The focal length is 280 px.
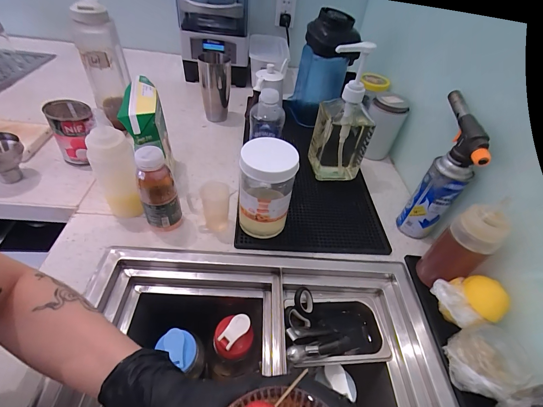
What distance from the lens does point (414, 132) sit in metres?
0.694

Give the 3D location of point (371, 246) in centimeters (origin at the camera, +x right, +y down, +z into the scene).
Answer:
(19.1, 8.2, 53.5)

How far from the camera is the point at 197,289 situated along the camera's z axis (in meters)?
0.489

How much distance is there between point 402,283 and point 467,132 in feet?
0.895

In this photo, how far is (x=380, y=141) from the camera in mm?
711

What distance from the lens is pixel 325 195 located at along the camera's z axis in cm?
62.4

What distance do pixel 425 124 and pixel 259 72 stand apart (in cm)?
43.4

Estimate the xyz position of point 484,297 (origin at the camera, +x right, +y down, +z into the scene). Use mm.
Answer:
(300, 132, 392)

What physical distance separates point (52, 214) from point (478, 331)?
74.9 centimetres

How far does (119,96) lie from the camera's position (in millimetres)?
649

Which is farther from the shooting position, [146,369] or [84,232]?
[84,232]

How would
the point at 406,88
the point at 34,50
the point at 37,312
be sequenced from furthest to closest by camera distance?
the point at 34,50 → the point at 406,88 → the point at 37,312

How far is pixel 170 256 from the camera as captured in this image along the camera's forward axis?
1.568 feet

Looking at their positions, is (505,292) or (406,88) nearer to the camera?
(505,292)

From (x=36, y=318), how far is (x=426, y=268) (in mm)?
532

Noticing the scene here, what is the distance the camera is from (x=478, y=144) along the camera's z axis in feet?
1.359

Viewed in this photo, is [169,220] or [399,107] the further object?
[399,107]

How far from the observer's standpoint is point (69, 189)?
0.564 metres

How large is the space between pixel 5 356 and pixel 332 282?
1.548 ft

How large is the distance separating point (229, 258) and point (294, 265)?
4.53 inches

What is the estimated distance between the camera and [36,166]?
58.6 cm

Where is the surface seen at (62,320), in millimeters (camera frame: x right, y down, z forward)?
(-194, 109, 259)

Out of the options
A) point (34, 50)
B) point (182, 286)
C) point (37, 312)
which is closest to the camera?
point (37, 312)
